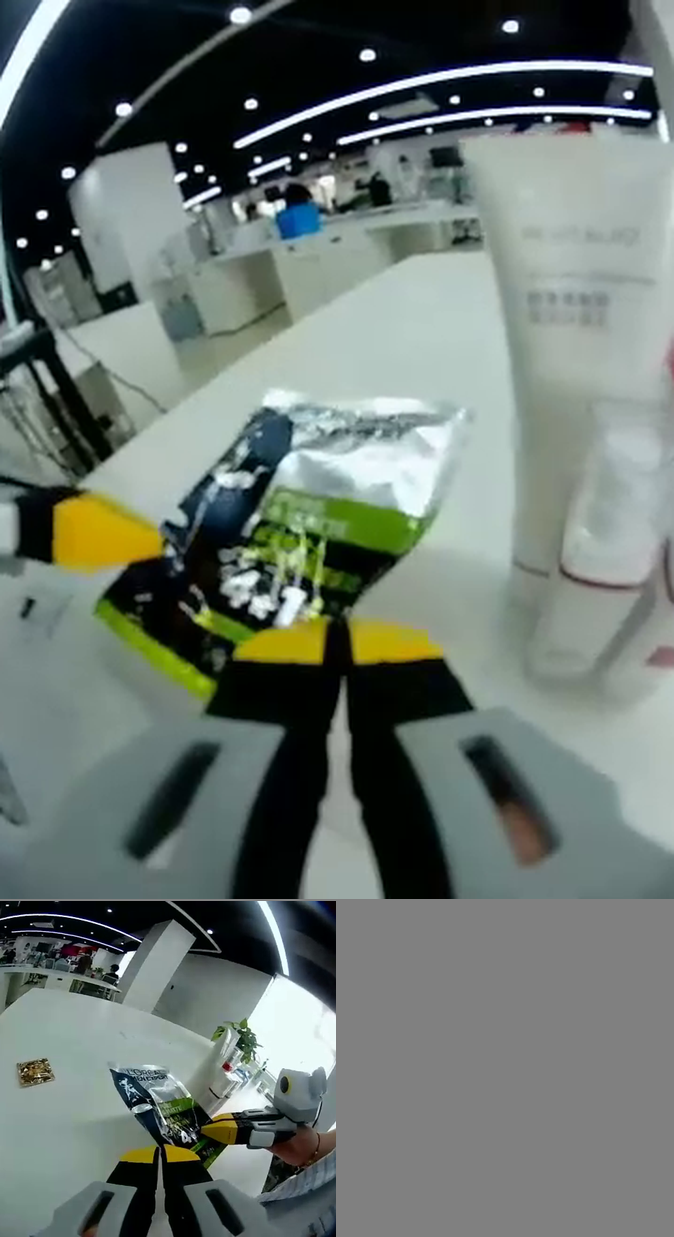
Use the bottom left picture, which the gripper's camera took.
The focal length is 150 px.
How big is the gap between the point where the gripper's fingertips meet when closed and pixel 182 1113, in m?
0.054

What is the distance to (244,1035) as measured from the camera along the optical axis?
3.280ft

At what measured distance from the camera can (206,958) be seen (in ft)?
8.912

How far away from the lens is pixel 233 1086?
24.8 cm

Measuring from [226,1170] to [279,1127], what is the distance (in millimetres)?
139

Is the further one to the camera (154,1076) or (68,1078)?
(68,1078)

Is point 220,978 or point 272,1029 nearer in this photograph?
point 272,1029

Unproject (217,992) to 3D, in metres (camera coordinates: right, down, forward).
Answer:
(1.016, -1.520, 2.558)

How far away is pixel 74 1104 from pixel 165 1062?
321 millimetres

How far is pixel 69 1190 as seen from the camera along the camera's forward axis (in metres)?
0.082

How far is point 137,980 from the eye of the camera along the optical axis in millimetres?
2275

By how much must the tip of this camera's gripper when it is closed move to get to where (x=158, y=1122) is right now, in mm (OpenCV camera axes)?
(3, -6, 16)

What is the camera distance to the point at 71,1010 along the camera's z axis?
1.441 feet

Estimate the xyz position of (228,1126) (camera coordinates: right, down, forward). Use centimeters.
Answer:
(7.4, 6.7, 15.8)

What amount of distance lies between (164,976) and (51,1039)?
2.817 meters

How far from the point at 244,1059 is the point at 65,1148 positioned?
1.231 metres

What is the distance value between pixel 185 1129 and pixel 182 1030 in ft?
3.691

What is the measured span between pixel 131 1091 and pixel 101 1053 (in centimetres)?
21.8

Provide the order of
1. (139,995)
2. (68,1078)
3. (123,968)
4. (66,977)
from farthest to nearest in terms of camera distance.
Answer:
(123,968)
(139,995)
(66,977)
(68,1078)

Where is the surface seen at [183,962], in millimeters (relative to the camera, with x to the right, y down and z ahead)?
(459, -2755, 3101)

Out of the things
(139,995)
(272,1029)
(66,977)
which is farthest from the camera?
(139,995)

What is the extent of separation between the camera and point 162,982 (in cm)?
254.0

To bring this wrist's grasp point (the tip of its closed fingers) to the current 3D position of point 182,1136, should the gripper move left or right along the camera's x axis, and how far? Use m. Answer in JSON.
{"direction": "right", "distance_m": 0.029}

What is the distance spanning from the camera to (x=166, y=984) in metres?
2.610

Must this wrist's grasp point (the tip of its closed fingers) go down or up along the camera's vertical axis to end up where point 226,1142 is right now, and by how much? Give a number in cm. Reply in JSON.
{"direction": "down", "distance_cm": 3.1}

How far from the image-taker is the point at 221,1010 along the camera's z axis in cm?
251.9

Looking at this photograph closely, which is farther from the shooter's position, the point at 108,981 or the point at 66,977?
the point at 108,981
